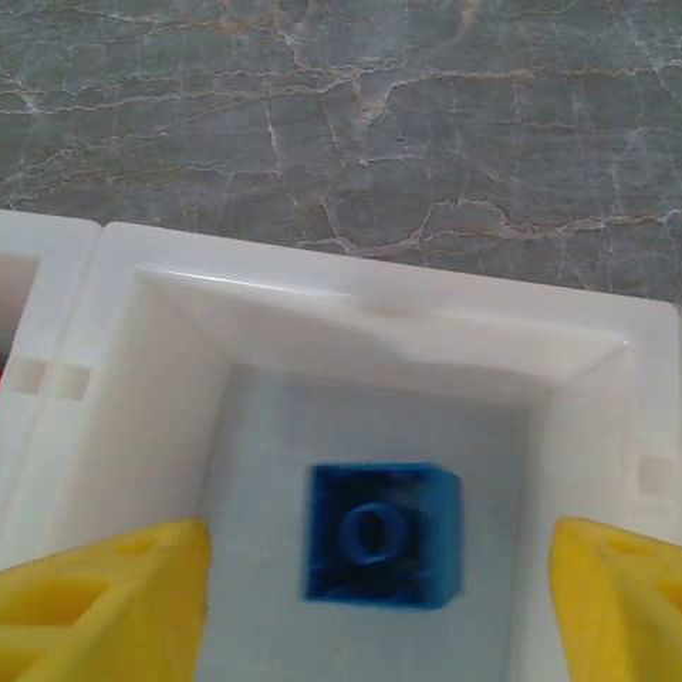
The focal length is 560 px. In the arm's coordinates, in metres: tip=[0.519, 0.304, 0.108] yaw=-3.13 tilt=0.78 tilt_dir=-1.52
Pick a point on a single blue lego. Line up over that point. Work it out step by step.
Single blue lego: at (384, 534)
Spot straight below the gripper: (387, 539)
Gap right in the picture ≈ -0.001 m
Gap up in the picture ≈ 0.001 m
Picture right, in the arm's axes = (cos(yaw), sin(yaw)) = (cos(-3.13), sin(-3.13)) = (-1.000, -0.012)
Picture up, in the arm's axes = (-sin(yaw), cos(yaw)) = (0.012, -1.000)
Move = gap right * picture right + gap up * picture up = -0.001 * (-1.000, -0.012) + 0.001 * (0.012, -1.000) = (0.001, -0.001) m
New position = tip + move = (0.519, 0.304) + (0.001, -0.001) = (0.520, 0.303) m
Length of the move = sqrt(0.001^2 + (-0.001)^2) = 0.001 m
Lined up before the move (within 0.02 m)? 0.001 < 0.02, so yes
